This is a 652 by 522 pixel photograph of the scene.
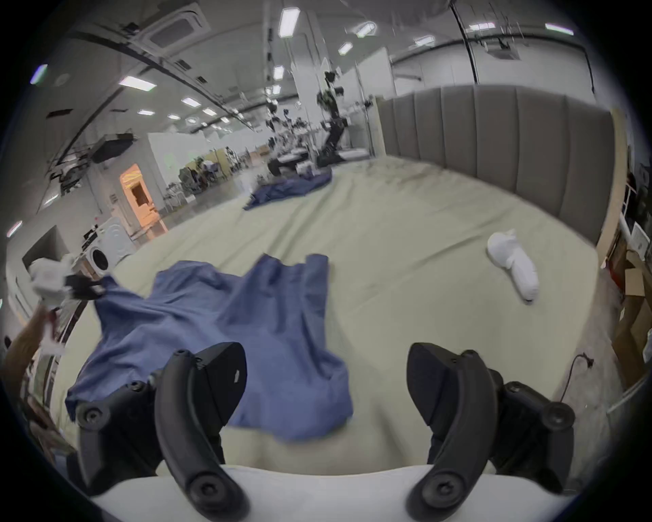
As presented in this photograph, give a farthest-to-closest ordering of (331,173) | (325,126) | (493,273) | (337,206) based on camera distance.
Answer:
(325,126), (331,173), (337,206), (493,273)

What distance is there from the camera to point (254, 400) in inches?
5.99

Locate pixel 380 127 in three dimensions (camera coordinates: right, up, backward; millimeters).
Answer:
(302, 737, -873)

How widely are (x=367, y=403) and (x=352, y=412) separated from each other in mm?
16

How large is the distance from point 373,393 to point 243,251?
0.372 metres

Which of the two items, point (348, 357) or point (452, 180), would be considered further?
point (452, 180)

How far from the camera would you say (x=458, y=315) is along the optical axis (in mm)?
183

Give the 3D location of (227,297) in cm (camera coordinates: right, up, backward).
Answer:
(-15.8, -5.7, -28.1)

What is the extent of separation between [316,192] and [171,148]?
308.33 inches

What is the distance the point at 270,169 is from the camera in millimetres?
3578

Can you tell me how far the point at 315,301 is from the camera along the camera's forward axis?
245 millimetres

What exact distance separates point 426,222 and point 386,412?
1.083 ft

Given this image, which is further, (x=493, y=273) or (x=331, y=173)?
(x=331, y=173)

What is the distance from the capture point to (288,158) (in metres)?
3.519

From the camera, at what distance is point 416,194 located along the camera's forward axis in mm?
448

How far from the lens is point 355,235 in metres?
0.356

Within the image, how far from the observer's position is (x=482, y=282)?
20.4 cm

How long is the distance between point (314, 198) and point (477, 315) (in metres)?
0.516

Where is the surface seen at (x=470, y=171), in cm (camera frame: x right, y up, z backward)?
(49.7, 31.0, -49.7)

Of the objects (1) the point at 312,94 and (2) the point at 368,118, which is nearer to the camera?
(2) the point at 368,118

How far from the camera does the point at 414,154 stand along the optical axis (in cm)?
73.6

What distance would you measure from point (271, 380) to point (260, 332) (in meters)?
0.066

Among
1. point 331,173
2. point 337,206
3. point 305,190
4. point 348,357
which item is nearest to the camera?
point 348,357
